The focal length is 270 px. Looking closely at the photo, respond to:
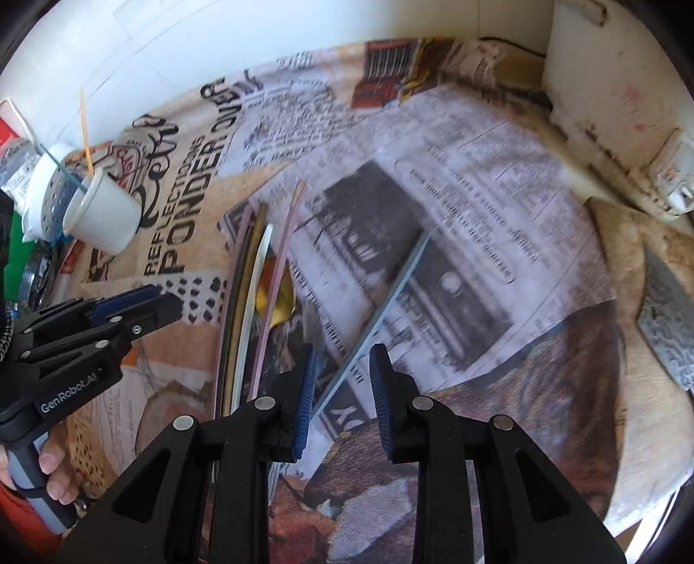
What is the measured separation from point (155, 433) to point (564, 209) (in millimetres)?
411

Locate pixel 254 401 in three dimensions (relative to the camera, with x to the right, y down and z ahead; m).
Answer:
(-0.027, 0.037, 0.076)

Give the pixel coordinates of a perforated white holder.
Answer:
(47,200)

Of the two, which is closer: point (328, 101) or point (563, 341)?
point (563, 341)

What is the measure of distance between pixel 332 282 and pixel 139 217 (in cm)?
28.4

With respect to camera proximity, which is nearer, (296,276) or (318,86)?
(296,276)

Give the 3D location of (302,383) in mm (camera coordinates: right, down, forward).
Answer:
(-13, 34, 89)

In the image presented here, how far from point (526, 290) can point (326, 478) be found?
185 mm

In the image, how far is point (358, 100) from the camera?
0.249m

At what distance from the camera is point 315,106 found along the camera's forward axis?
0.260 m

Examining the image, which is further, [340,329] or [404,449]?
[340,329]

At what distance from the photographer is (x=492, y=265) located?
163 mm

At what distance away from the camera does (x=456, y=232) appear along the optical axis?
0.176 meters

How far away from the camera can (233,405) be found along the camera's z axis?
6.64 inches

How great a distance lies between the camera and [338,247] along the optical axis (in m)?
0.191

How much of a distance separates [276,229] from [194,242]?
0.093 metres

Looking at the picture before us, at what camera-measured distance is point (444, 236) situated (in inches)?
6.97

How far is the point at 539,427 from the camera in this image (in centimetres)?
12.1
